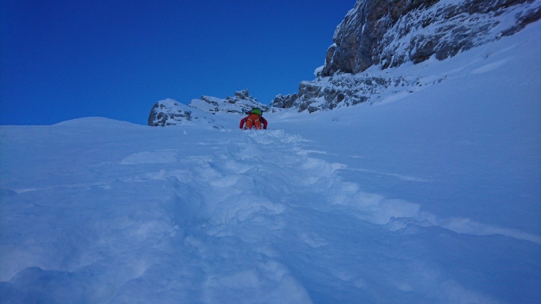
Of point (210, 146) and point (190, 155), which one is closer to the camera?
point (190, 155)

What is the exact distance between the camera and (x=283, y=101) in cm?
5366

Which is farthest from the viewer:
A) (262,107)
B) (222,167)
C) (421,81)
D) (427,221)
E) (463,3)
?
(262,107)

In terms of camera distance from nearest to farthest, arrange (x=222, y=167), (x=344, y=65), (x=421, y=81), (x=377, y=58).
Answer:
(x=222, y=167)
(x=421, y=81)
(x=377, y=58)
(x=344, y=65)

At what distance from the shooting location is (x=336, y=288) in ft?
4.07

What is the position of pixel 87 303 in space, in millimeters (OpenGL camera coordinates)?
(-923, -765, -1177)

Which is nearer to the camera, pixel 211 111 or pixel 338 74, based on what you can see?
pixel 338 74

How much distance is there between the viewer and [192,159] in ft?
12.3

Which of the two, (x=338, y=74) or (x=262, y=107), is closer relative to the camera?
(x=338, y=74)

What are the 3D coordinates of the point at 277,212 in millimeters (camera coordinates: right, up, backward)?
(63, -541, -2080)

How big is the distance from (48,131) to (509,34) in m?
22.1

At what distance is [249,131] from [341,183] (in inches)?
306

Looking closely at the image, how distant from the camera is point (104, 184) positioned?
95.4 inches

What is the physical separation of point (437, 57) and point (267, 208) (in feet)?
73.3

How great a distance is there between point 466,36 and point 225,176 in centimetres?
2164

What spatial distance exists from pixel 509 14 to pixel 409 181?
825 inches

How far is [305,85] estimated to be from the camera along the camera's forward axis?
108ft

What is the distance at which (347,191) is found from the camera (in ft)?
7.87

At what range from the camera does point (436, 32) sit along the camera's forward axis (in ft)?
63.0

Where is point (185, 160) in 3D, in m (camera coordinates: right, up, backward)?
(-1.33, -0.13, -3.66)

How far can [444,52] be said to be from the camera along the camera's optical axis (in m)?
17.8

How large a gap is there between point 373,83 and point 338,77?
836cm

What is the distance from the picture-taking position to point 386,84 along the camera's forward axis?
1856 cm
